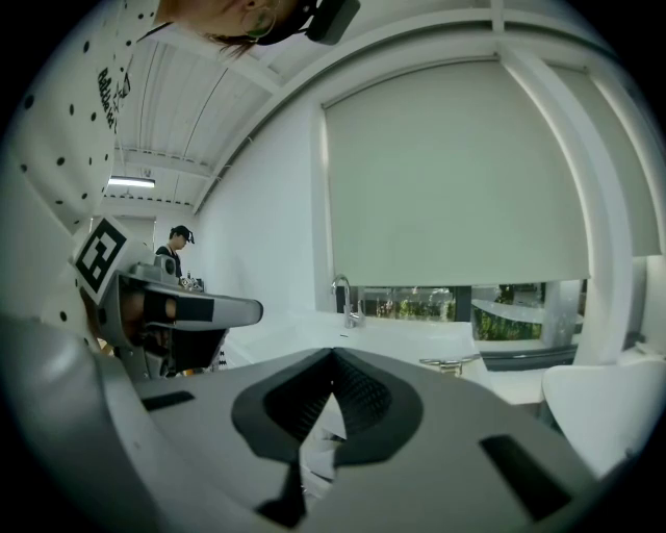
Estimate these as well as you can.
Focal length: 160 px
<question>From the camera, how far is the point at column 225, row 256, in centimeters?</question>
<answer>Roughly 170.2 cm.</answer>
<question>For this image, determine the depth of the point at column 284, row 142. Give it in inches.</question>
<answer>41.4 in, roughly.</answer>
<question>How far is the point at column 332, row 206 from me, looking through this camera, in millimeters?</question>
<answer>Roughly 996 mm.</answer>
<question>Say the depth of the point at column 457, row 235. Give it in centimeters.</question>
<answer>Maybe 60.9 cm.</answer>
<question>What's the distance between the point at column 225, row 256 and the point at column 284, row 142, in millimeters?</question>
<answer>1440 mm</answer>
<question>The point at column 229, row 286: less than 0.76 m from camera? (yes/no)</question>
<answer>No.</answer>
